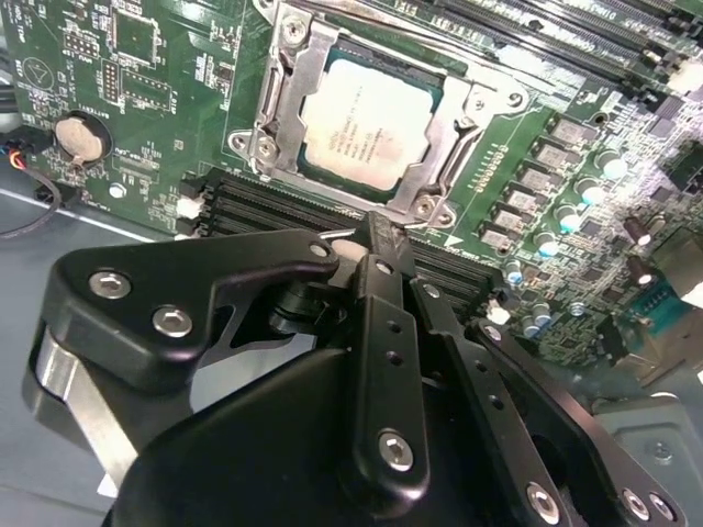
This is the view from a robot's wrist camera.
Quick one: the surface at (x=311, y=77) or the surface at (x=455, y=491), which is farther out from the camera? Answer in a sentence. The more distant is the surface at (x=311, y=77).
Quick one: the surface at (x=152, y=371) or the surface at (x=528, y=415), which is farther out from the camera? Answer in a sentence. The more distant is the surface at (x=528, y=415).
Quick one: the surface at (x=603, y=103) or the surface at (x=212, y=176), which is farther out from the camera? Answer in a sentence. The more distant is the surface at (x=212, y=176).
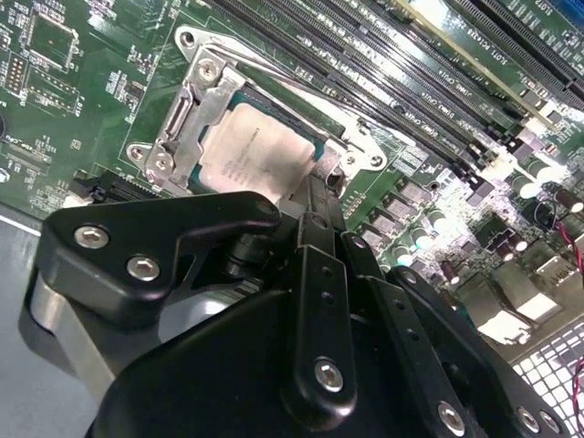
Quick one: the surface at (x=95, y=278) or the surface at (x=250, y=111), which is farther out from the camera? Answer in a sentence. The more distant is the surface at (x=250, y=111).
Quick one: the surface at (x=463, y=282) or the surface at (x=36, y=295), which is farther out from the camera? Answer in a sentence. The more distant is the surface at (x=463, y=282).
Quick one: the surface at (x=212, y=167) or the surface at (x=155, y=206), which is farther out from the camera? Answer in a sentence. The more distant is the surface at (x=212, y=167).
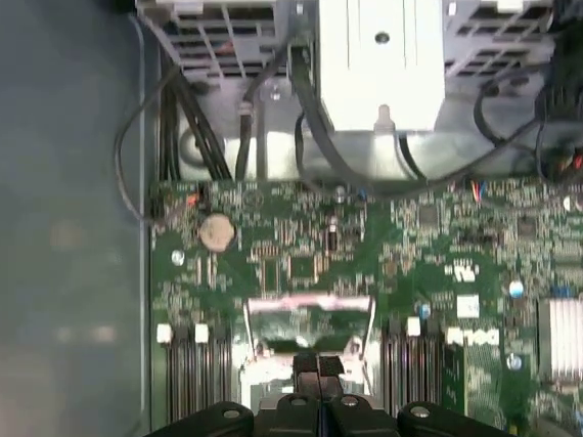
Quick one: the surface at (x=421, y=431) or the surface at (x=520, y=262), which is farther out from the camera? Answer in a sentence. The more distant is the surface at (x=520, y=262).
